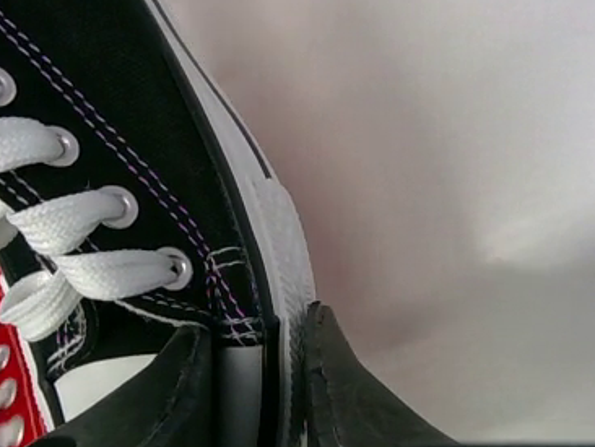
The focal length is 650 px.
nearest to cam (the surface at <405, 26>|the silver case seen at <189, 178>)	not visible
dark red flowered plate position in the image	not in frame
